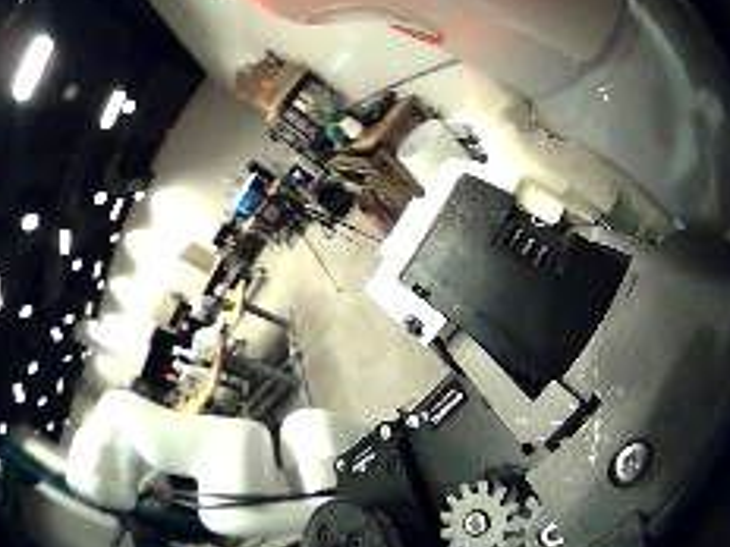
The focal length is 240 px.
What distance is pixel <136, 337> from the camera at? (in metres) 4.75 m
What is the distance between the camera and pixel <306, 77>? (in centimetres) 160 cm
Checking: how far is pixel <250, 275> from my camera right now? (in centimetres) 452 cm
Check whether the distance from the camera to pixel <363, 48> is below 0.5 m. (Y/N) N
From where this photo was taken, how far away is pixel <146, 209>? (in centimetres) 423 cm
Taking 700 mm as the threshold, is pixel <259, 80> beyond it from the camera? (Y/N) Y
